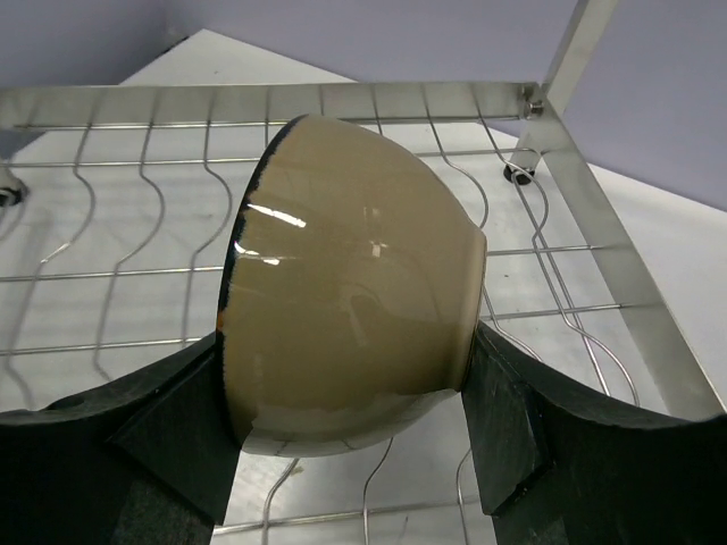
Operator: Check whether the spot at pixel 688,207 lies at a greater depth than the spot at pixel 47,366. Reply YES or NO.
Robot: YES
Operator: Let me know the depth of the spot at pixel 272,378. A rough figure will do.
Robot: 97 mm
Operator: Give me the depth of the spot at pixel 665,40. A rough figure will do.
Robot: 297 mm
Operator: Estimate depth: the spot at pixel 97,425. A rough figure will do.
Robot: 62 mm
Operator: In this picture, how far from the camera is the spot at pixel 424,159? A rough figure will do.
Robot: 366 mm
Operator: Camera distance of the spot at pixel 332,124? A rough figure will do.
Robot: 119 mm
